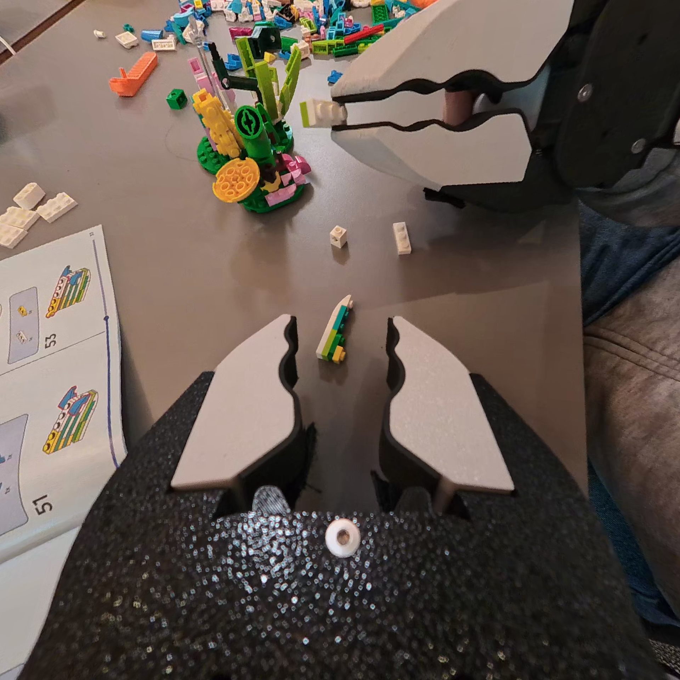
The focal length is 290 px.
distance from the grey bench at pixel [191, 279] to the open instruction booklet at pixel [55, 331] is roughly 0.085 metres
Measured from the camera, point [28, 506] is 0.127 metres away.
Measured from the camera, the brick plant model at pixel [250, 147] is 0.172 metres away.
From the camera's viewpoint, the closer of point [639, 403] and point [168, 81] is point [639, 403].
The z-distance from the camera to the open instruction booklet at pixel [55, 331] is 0.175 metres.
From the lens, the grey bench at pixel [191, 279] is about 0.187 metres away.
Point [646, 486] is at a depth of 0.181 metres.
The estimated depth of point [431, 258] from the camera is 0.184 metres.
